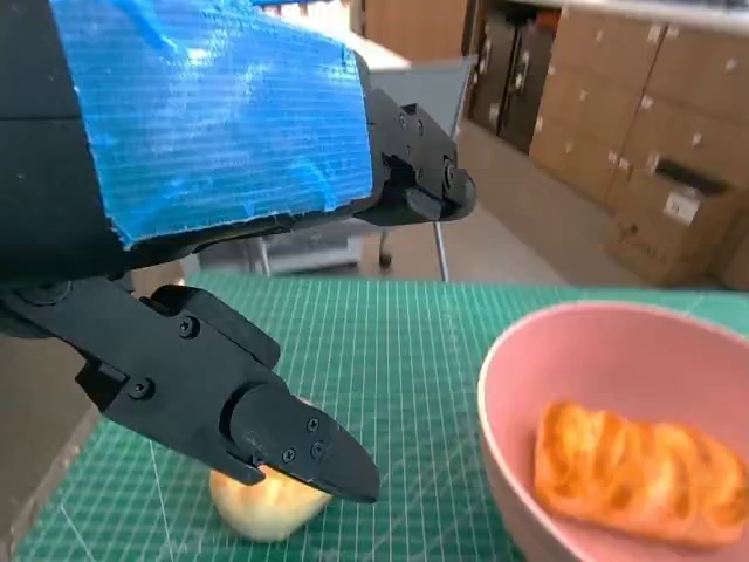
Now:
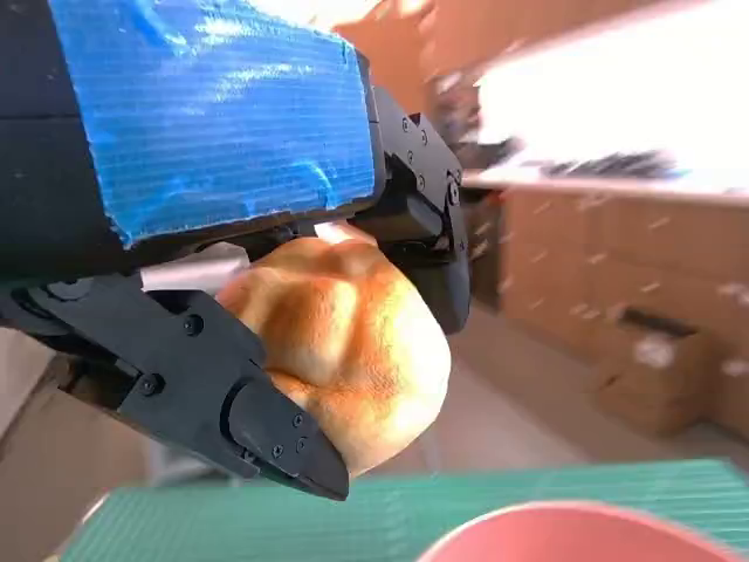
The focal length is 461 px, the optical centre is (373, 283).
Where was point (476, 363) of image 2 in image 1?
[497, 203]
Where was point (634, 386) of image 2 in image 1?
[651, 239]
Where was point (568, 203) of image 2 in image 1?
[630, 33]
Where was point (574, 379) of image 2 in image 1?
[590, 228]
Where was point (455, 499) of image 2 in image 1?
[497, 307]
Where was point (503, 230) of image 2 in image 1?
[549, 61]
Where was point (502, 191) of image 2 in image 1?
[557, 12]
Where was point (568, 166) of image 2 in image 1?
out of view
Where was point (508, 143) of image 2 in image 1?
out of view
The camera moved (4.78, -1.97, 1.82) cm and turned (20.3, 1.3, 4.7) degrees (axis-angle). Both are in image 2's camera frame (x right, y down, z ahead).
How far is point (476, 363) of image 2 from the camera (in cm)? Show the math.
Same point in image 1: (497, 203)
Lens distortion: small
With the camera's turn undone = (497, 203) rotated by (-20.3, -1.3, -4.7) degrees = (485, 358)
Shift in x = 485 - 476 = 9 px, too small to triangulate
Estimated depth: about 220.1 cm
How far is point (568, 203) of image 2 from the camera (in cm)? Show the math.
Same point in image 1: (630, 33)
Lens distortion: small
With the camera's turn undone = (630, 33) rotated by (-20.3, -1.3, -4.7) degrees = (575, 202)
Shift in x = 575 - 568 = 7 px, too small to triangulate
Estimated depth: about 214.0 cm
